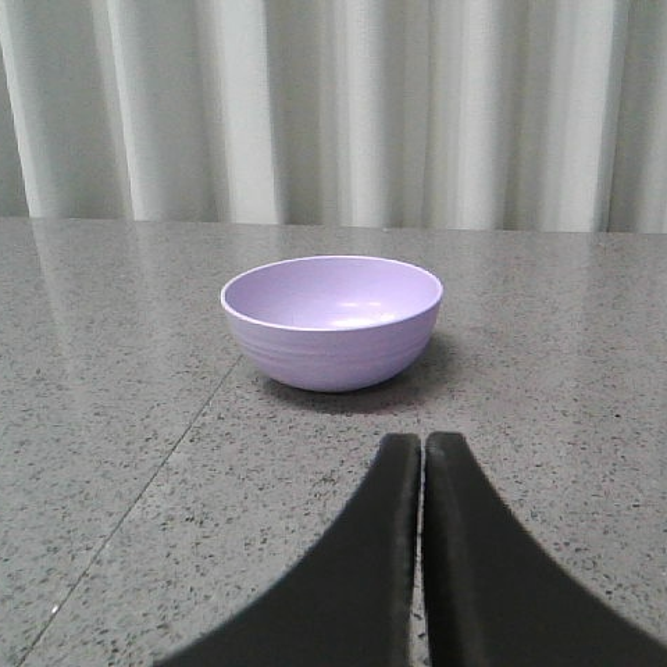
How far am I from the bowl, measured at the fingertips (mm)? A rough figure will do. approx. 246 mm
